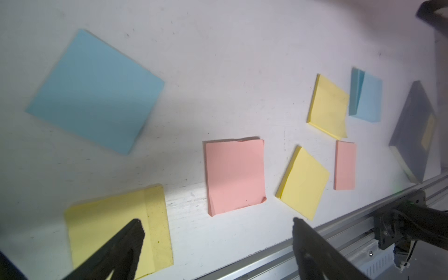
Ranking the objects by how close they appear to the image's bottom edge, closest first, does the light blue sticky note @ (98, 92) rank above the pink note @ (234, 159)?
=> no
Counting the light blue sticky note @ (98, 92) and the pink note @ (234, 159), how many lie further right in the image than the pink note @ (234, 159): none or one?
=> none
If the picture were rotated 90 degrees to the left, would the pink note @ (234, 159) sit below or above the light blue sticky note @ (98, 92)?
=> above
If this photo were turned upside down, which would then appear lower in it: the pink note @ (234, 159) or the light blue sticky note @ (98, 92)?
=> the light blue sticky note
